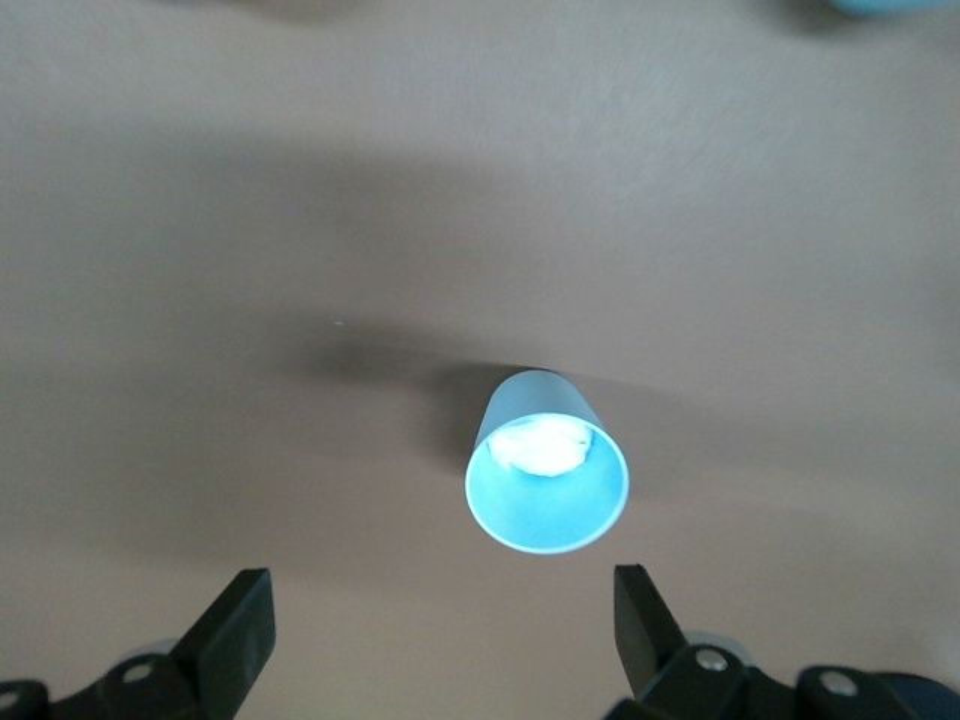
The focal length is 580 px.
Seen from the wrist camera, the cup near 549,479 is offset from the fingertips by 5 cm to the right.
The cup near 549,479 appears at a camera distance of 33 cm.
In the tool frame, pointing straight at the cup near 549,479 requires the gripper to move down.
